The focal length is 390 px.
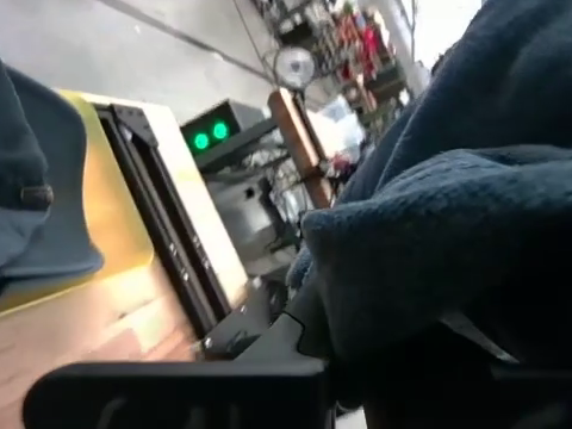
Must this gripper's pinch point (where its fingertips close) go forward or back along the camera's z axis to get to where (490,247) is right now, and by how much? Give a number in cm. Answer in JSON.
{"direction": "back", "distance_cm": 4.9}

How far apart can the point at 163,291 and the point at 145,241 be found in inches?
2.84

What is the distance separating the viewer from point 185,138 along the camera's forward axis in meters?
2.191

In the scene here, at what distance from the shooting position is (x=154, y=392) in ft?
0.117

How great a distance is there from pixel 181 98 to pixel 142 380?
292.2cm

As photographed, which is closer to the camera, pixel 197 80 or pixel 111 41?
pixel 111 41

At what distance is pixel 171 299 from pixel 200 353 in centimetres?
8.0

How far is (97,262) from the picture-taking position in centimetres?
36.9

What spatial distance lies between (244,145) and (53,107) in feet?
4.829

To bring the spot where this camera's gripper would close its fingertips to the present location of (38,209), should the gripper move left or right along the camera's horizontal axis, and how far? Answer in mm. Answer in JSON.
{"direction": "left", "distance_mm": 215}

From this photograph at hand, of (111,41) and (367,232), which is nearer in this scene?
(367,232)

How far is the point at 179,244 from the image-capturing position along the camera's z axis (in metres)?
0.539

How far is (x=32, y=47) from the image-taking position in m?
1.715

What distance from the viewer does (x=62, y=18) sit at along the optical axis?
1969 mm

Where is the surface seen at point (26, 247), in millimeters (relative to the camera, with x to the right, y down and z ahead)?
(-187, 24, 290)

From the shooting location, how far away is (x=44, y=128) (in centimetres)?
33.2

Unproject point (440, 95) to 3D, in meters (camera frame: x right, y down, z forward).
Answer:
(0.041, -0.032, 0.100)

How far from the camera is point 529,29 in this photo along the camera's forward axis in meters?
0.091

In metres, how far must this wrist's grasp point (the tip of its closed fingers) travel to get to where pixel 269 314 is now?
0.562

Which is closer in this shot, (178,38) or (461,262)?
(461,262)

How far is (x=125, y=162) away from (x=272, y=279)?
0.325m

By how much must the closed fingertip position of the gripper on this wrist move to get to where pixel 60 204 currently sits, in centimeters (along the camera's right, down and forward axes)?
(-22.1, -2.9, 25.3)

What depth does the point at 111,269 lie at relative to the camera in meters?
0.428

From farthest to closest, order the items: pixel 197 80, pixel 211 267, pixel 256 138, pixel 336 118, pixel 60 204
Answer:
pixel 197 80
pixel 336 118
pixel 256 138
pixel 211 267
pixel 60 204

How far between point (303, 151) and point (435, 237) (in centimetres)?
148.9

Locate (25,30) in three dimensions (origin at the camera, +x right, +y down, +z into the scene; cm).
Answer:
(-110.8, -78.6, 171.9)

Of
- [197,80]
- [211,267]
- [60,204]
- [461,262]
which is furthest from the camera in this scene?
[197,80]
